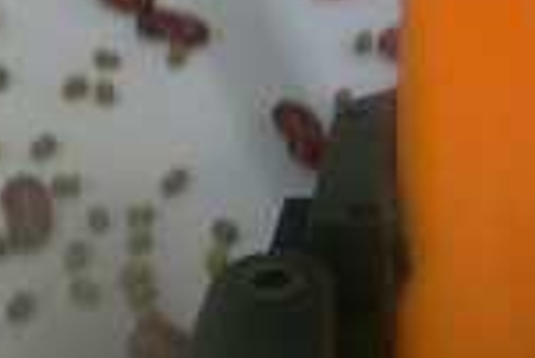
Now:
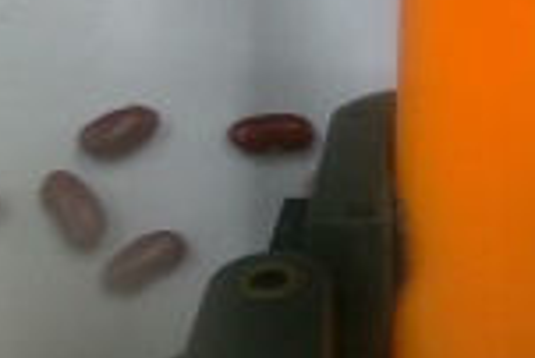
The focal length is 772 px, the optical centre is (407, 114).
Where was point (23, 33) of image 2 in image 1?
out of view
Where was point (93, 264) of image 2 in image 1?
out of view
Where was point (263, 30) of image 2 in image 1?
out of view
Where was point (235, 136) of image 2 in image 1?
out of view
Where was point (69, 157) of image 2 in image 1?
out of view
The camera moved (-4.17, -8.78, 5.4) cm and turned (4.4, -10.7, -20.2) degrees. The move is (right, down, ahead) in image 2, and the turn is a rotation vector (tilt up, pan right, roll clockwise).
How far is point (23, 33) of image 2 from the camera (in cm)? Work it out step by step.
In image 1: out of view, so can't triangulate
Depth by eye ≈ 15.4 cm
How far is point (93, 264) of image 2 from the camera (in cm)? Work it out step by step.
In image 1: out of view, so can't triangulate
Depth by eye ≈ 13.4 cm
